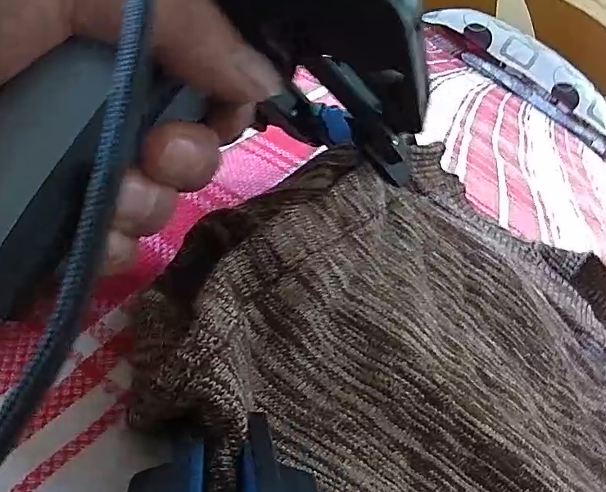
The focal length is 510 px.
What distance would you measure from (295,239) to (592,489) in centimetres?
14.0

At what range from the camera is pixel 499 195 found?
1.247 ft

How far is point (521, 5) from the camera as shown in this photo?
137.2 cm

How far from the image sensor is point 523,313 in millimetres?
194

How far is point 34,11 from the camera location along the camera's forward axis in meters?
0.085

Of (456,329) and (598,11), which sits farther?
(598,11)

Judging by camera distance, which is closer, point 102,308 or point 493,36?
point 102,308

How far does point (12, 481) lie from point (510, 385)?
157 millimetres

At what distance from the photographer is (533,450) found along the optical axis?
147 mm

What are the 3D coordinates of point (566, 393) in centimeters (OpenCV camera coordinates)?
(11.0, 5.6, 18.1)

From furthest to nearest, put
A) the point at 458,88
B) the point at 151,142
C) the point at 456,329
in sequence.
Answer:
the point at 458,88 → the point at 456,329 → the point at 151,142

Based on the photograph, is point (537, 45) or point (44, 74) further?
point (537, 45)

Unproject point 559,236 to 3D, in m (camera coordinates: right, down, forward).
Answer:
(0.214, -0.012, 0.383)

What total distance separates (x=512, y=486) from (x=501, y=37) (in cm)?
130.1

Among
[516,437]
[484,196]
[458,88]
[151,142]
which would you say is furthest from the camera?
[458,88]

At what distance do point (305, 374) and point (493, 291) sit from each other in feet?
0.323

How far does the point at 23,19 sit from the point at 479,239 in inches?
7.54

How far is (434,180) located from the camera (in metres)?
0.240

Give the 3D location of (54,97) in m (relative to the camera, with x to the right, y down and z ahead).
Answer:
(-0.049, -0.032, 0.092)

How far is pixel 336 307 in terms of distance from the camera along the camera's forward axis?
5.93 inches

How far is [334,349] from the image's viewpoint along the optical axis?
0.143 m

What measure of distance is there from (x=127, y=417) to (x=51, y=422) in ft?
0.063

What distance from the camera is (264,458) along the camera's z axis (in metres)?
0.096
